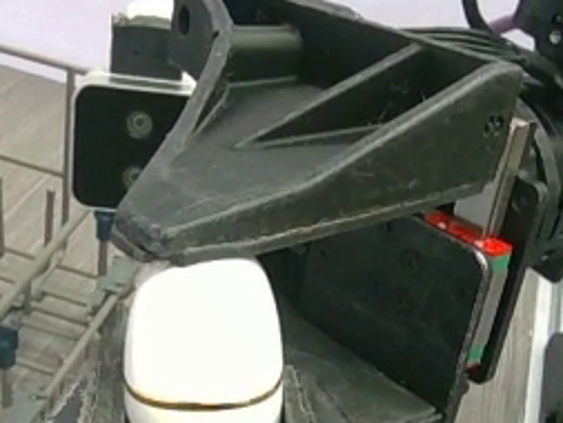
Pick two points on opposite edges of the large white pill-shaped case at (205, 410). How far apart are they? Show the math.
True size ≈ 2.1 cm
Edge pixels: (127, 410), (281, 410)
Apparent size = 281 − 127 = 154 px
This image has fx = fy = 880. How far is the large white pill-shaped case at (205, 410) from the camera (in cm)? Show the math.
Distance from the camera = focal length × true size ÷ apparent size = 880 × 2.1 ÷ 154 = 12.0 cm
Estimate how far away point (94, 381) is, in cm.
13.4
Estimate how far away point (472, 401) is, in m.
0.543
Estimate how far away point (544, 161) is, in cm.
21.2
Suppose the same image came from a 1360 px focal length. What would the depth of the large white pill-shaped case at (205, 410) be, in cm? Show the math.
Distance from the camera = focal length × true size ÷ apparent size = 1360 × 2.1 ÷ 154 = 18.5 cm
